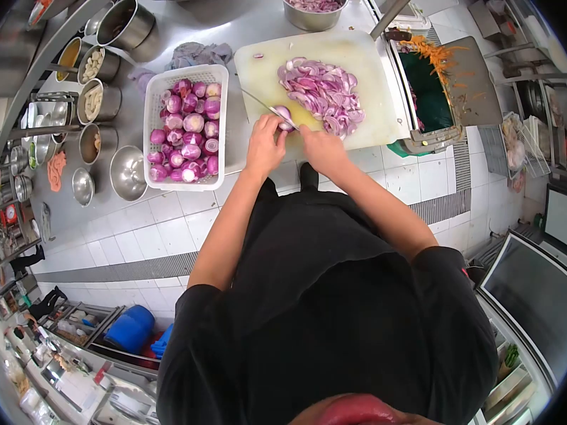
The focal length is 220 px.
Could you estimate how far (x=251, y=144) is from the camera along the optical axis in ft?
1.508

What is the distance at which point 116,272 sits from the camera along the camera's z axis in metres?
1.853

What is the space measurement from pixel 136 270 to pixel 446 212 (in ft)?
9.933

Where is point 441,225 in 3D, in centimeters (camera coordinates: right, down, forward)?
(139.2, 11.3, 153.4)

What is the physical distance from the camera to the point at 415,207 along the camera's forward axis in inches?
60.41

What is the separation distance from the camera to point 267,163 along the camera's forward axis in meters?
0.457

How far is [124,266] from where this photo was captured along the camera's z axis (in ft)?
5.968

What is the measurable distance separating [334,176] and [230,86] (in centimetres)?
40.0

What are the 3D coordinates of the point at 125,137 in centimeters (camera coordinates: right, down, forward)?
(-54.2, -26.3, 57.2)

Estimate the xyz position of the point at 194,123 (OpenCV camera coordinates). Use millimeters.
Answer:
(-224, -227, 485)

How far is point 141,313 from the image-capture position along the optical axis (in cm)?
179.0

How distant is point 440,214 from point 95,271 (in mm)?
3844

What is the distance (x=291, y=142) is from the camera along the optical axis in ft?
1.759

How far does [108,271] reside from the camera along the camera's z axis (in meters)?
1.845

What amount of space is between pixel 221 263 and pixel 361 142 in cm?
45.3

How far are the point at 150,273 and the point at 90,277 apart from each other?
4.658ft

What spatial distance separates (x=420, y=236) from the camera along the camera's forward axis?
0.324 m

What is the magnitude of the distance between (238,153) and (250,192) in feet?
0.605
